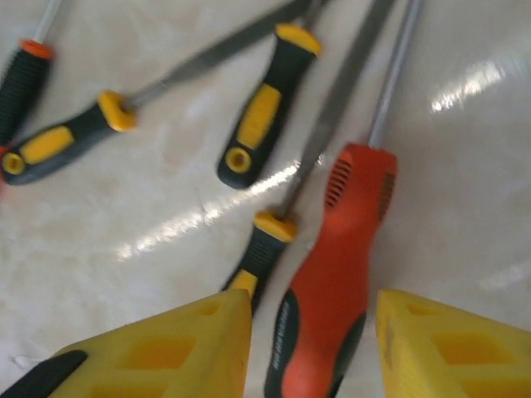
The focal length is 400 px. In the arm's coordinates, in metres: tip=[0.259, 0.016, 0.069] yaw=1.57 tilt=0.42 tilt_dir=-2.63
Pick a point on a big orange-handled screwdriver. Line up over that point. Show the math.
Big orange-handled screwdriver: at (321, 317)
Spot straight below the gripper: (338, 254)
Error right in the picture: about -0.004 m
Error up in the picture: about -0.019 m
Picture right, in the arm's axes = (cos(yaw), sin(yaw)) = (cos(1.57), sin(1.57)) = (0.001, 1.000)
Picture up, in the arm's axes = (-sin(yaw), cos(yaw)) = (-1.000, 0.001)
Move = error right * picture right + error up * picture up = -0.004 * (0.001, 1.000) + (-0.019) * (-1.000, 0.001) = (0.019, -0.004) m
Target = tip + move = (0.259, 0.016) + (0.019, -0.004) = (0.278, 0.012) m
Distance to move = sqrt(0.019^2 + (-0.004)^2) = 0.019 m
Lined up to begin with (within 0.02 m)? 0.019 < 0.02, so yes
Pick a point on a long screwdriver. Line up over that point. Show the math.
Long screwdriver: at (29, 67)
Spot straight below the gripper: (338, 254)
Error right in the picture: about -0.127 m
Error up in the picture: about 0.067 m
Picture right, in the arm's axes = (cos(yaw), sin(yaw)) = (cos(1.57), sin(1.57)) = (0.001, 1.000)
Picture up, in the arm's axes = (-sin(yaw), cos(yaw)) = (-1.000, 0.001)
Move = error right * picture right + error up * picture up = -0.127 * (0.001, 1.000) + 0.067 * (-1.000, 0.001) = (-0.067, -0.127) m
Target = tip + move = (0.259, 0.016) + (-0.067, -0.127) = (0.192, -0.111) m
Distance to move = sqrt((-0.067)^2 + (-0.127)^2) = 0.144 m
Lined up to begin with (within 0.02 m)? 0.144 >= 0.02, so no
